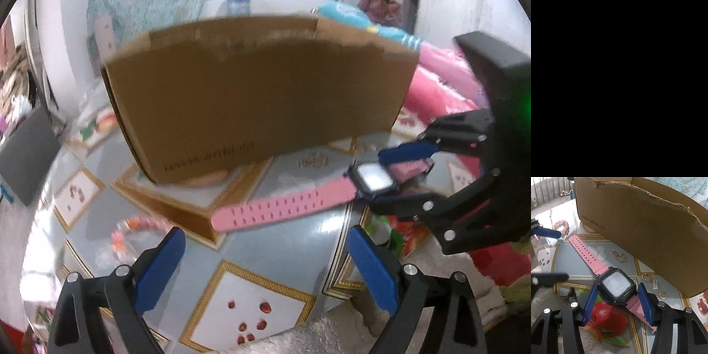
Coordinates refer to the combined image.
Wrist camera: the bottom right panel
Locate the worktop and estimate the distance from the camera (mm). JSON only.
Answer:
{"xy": [570, 259], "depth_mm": 148}

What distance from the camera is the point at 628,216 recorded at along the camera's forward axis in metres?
0.12

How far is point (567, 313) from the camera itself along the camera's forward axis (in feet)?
0.20

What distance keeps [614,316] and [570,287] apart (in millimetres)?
74

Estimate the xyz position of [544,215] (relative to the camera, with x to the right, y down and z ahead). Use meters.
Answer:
(-0.256, -0.170, 0.224)

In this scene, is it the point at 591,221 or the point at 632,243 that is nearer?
the point at 632,243

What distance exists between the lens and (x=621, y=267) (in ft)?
0.50

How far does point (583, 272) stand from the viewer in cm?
13.9

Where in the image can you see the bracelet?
(562, 225)

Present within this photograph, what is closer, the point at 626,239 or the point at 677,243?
the point at 677,243

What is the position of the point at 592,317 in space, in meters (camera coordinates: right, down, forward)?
(-0.034, 0.066, 0.108)

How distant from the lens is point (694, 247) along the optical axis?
0.08 meters

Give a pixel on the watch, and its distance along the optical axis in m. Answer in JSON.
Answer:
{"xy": [616, 286], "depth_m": 0.118}

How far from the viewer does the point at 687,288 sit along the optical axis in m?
0.12

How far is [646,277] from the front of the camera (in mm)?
147

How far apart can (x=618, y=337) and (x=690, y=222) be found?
151mm

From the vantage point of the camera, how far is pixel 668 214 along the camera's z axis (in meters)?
0.08

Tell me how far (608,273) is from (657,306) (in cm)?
7.6

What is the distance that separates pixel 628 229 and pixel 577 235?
4.38 inches

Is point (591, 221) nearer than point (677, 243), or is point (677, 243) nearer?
point (677, 243)

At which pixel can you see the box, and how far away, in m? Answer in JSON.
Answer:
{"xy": [657, 224], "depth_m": 0.097}
